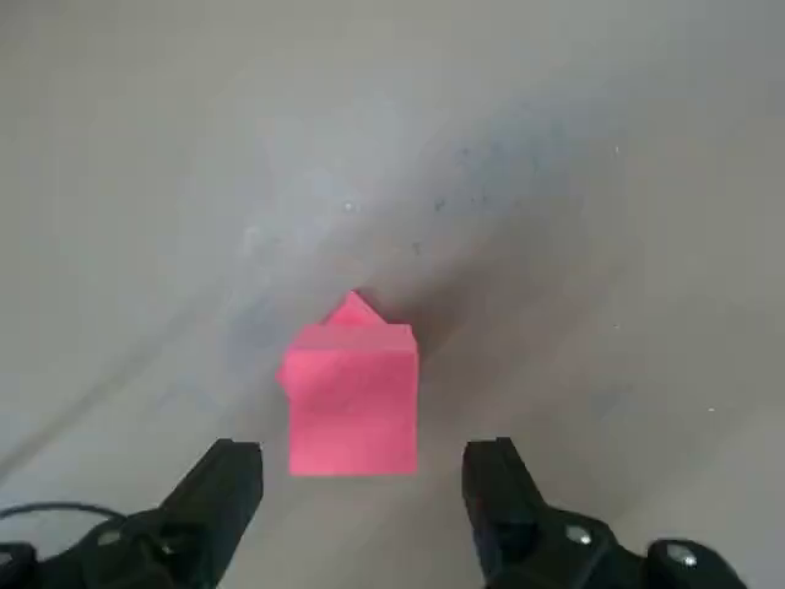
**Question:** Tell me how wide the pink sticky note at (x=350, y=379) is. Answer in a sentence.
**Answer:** The width of the pink sticky note at (x=350, y=379) is 6.0 cm.

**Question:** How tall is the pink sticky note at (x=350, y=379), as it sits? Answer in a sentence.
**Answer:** In this pose, the height of the pink sticky note at (x=350, y=379) is 12.1 cm.

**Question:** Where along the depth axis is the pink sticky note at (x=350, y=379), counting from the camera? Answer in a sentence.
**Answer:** Measured from the camera, the pink sticky note at (x=350, y=379) is 21.3 cm away.

